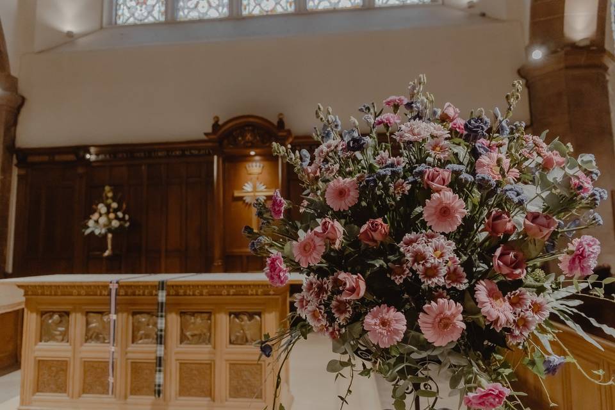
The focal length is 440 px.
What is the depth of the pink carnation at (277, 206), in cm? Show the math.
Edges: (279, 191), (273, 217)
Physical span ≈ 7.0 cm
Span in the image = √((279 - 273)² + (217 - 191)²) = 27 px
Depth = focal length · physical span / span in the image = 440 · 7.0 / 27 = 114.1 cm
